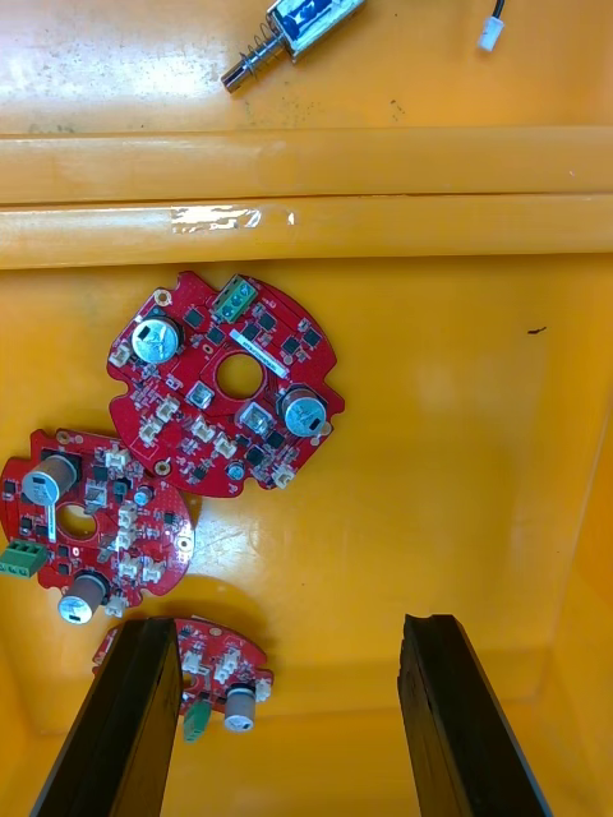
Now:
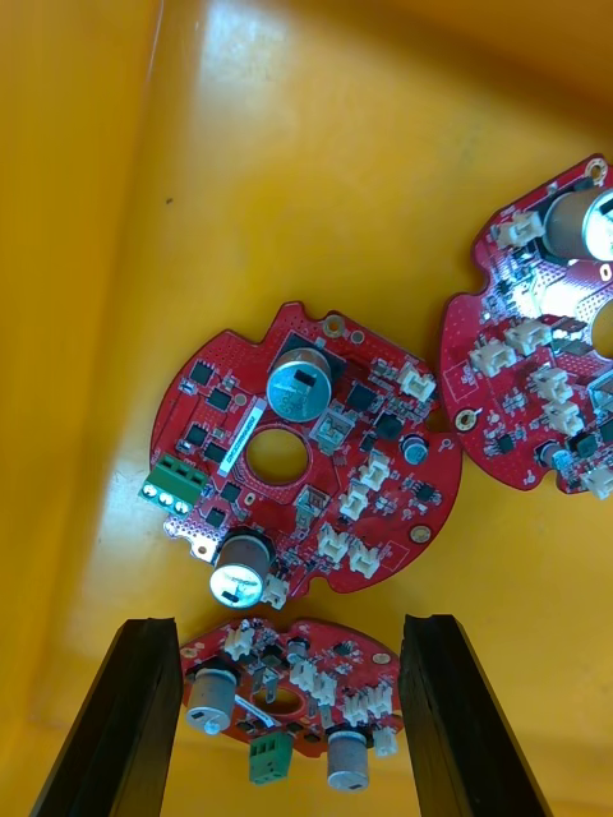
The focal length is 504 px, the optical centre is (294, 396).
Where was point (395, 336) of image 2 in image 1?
[112, 426]
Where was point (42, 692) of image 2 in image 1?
[29, 712]
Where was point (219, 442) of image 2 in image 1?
[40, 523]
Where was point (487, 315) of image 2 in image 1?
[138, 404]
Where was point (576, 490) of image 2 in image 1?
[273, 485]
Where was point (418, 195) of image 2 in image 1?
[76, 345]
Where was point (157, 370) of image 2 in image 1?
out of view
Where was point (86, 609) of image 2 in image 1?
[26, 649]
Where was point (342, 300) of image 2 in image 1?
[69, 417]
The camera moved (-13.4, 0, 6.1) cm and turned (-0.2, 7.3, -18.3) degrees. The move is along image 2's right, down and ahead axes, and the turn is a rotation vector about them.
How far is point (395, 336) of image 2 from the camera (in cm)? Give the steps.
In image 1: (112, 426)
Lens distortion: small
Without the rotation = (112, 426) rotated by (0.2, -7.3, 18.3) degrees = (37, 353)
Shift in x = 37 - 395 = -358 px
Pixels from centre = 37 - 294 = -257 px
Depth = (focal length * move right - pixels from centre * move ahead) / shift = (504 * (-13.4) - (-257) * 6.1) / (-358) = (-6753.6 - (-1567.7)) / (-358) = -5185.9 / (-358) = 14.5 cm
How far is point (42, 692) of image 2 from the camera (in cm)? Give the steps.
In image 1: (29, 712)
Lens distortion: small
Without the rotation = (29, 712) rotated by (0.2, -7.3, 18.3) degrees = (-155, 620)
Shift in x = -155 - 42 = -197 px
Pixels from centre = -155 - 294 = -449 px
Depth = (focal length * move right - pixels from centre * move ahead) / shift = (504 * (-13.4) - (-449) * 6.1) / (-197) = (-6753.6 - (-2738.9)) / (-197) = -4014.7 / (-197) = 20.4 cm
